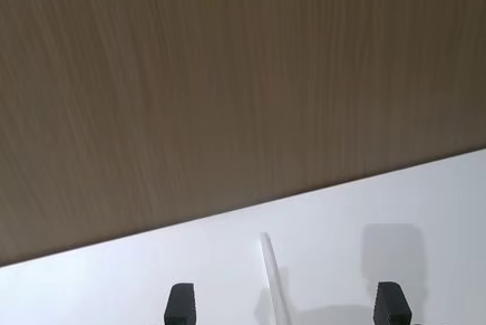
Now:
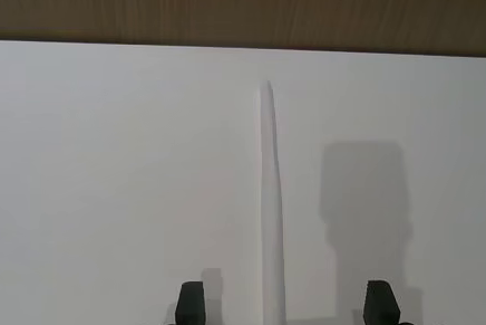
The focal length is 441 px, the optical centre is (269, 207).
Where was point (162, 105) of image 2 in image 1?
[190, 271]
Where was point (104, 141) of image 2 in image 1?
[155, 310]
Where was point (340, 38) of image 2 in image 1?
[312, 180]
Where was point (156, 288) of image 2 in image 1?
out of view
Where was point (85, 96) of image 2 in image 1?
[134, 278]
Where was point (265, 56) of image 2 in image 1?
[259, 209]
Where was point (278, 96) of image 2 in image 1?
[274, 241]
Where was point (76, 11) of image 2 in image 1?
[115, 215]
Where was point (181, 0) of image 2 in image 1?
[188, 188]
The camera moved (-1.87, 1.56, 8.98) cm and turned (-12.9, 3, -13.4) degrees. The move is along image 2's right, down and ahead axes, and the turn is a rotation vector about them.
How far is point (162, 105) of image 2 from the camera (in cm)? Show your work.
Same point in image 1: (190, 271)
Lens distortion: small
Corrected for the turn = (190, 271) rotated by (12.9, -3, 13.4) degrees = (165, 149)
Shift in y = 149 − 105 = 44 px
Pixels from centre = 149 − 207 = -58 px
Depth = (focal length × move down − pixels from centre × move ahead) / shift = (441 × 1.56 − (-58) × 8.98) / 44 = (687.96 − (-520.84)) / 44 = 1208.8 / 44 = 27.5 cm
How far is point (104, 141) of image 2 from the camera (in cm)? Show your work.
Same point in image 1: (155, 310)
Lens distortion: small
Corrected for the turn = (155, 310) rotated by (12.9, -3, 13.4) degrees = (123, 179)
Shift in y = 179 − 141 = 38 px
Pixels from centre = 179 − 207 = -28 px
Depth = (focal length × move down − pixels from centre × move ahead) / shift = (441 × 1.56 − (-28) × 8.98) / 38 = (687.96 − (-251.44)) / 38 = 939.4 / 38 = 24.7 cm
